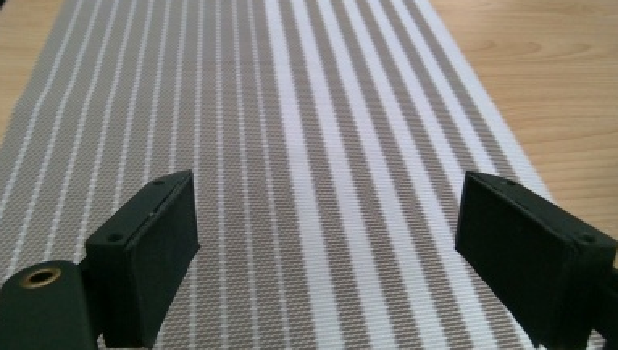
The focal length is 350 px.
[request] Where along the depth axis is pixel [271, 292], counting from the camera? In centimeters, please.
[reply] 15.5
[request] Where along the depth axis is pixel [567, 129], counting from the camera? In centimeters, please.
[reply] 24.4
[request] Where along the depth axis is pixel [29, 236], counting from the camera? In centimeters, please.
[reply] 15.4
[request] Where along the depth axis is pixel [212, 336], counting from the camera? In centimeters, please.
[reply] 14.2
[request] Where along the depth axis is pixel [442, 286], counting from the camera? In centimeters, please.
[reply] 16.8
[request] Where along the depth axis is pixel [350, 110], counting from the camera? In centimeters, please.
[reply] 22.6
